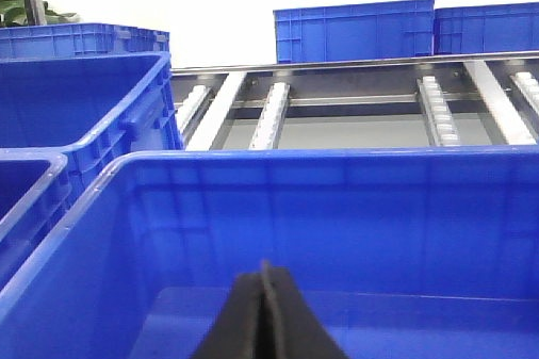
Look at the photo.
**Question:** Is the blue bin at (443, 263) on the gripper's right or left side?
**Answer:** right

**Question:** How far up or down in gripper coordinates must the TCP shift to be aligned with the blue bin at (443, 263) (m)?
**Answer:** down by 0.186

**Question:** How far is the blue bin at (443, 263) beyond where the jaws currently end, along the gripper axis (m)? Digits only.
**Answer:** 0.332

